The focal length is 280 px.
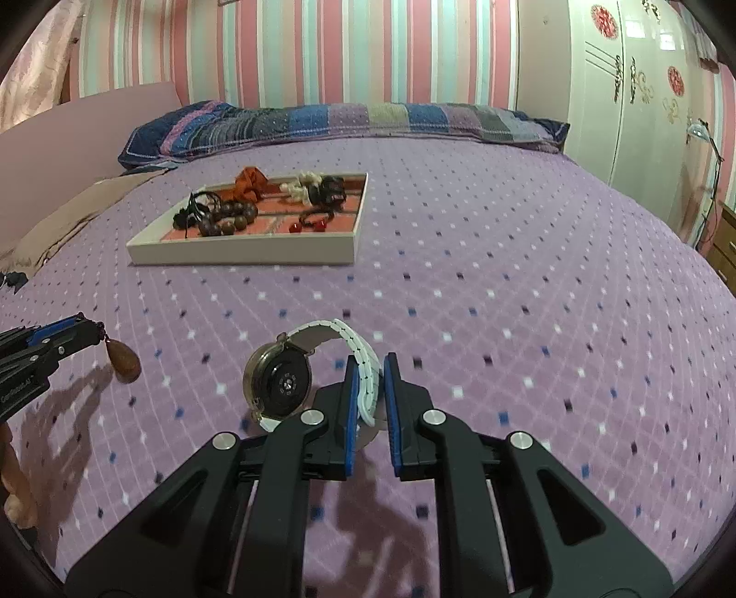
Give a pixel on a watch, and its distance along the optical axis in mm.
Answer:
(281, 380), 125 mm

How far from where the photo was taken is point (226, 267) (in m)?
0.294

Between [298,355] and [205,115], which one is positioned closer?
[298,355]

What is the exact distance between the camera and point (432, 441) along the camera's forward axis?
6.9cm

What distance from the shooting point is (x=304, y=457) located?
2.50 inches

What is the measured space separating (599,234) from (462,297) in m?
0.363

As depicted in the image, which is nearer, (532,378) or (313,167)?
(532,378)

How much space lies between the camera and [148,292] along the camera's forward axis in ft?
0.848

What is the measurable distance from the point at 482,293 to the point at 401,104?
1.152 m

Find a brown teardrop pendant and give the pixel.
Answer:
(123, 361)

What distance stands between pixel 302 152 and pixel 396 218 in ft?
1.919

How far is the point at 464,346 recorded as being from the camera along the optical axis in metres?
0.203

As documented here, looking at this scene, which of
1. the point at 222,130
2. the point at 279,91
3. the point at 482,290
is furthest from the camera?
the point at 279,91

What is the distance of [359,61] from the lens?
1.292 metres

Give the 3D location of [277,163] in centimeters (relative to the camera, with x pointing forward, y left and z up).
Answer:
(70.1, 24.7, 35.8)

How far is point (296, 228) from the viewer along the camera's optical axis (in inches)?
13.54

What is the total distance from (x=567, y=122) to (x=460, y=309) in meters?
1.425

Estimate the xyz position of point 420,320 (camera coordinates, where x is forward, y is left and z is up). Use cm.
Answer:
(22.5, -4.2, -2.2)

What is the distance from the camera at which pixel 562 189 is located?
56.3 centimetres
